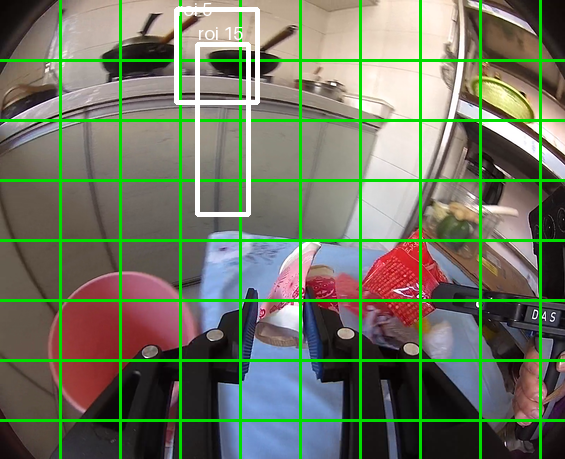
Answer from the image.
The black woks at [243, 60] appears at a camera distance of 59.5 cm.
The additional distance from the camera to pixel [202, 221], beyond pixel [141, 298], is 41.4 cm.
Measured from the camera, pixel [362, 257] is 40.8 cm away.
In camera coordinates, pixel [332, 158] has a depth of 85.2 cm.
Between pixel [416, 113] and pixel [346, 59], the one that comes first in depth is pixel [416, 113].
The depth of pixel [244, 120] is 57.1 cm.
